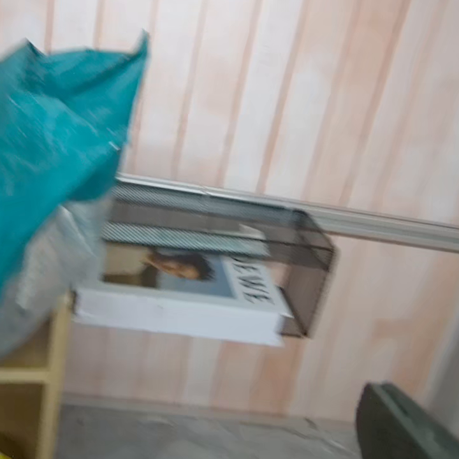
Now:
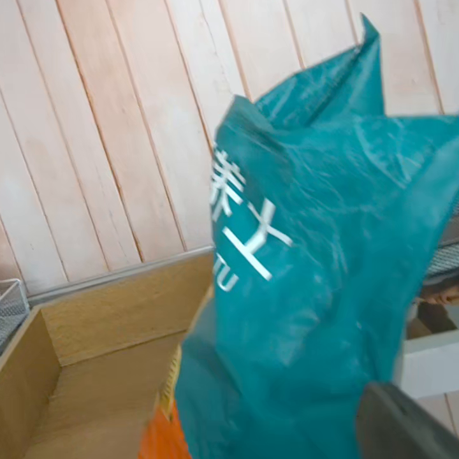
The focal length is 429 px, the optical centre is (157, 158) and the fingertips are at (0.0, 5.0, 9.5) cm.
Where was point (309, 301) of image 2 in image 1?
out of view
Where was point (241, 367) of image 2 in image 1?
out of view
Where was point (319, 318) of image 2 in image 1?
out of view
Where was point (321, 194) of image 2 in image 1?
[16, 145]
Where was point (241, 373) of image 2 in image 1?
out of view
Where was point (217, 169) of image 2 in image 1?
out of view
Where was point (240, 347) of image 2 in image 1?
out of view
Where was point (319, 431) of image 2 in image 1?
out of view
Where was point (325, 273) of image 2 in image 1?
out of view
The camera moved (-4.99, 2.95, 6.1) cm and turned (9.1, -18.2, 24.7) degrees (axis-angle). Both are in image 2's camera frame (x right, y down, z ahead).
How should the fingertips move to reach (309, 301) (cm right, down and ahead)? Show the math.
Match in image 1: out of view, so can't triangulate
Depth by eye ≈ 15.5 cm
Right of the camera ≈ 5.5 cm
Down from the camera ≈ 4.8 cm
From the fingertips = (right, down, depth) − fingertips = (5.5, 4.8, 15.5) − (0.0, 5.0, 9.5) = (5.5, -0.2, 6.0) cm
Would the fingertips close on that exact spot? no
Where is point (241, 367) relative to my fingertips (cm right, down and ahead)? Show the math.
Match in image 1: out of view, so can't triangulate
Depth by eye ≈ 16.9 cm
Right of the camera ≈ 3.4 cm
Down from the camera ≈ 7.7 cm
From the fingertips = (right, down, depth) − fingertips = (3.4, 7.7, 16.9) − (0.0, 5.0, 9.5) = (3.4, 2.7, 7.4) cm
Would the fingertips close on that exact spot? no
